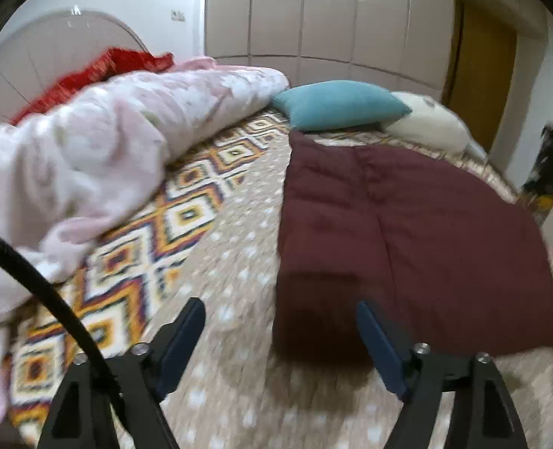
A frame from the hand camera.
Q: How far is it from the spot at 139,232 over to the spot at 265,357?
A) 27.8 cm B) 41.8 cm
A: A)
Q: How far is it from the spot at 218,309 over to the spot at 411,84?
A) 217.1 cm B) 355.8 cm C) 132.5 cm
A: A)
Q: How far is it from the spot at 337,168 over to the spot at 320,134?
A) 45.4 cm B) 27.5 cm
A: A)
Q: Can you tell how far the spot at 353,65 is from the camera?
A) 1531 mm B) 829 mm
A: A)
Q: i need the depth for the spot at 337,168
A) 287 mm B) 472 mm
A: A)
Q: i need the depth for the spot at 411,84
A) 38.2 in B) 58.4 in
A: B)
